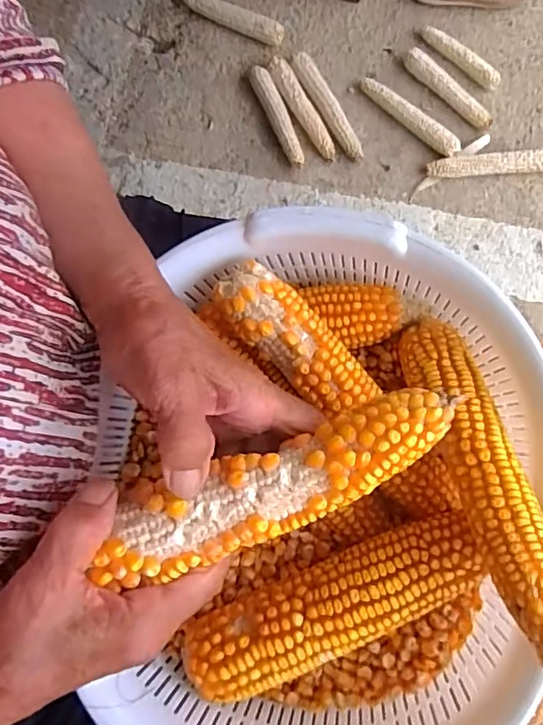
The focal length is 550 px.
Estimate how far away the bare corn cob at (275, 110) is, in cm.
88.5
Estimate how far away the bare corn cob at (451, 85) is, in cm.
91.0
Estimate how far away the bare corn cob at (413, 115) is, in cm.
89.6
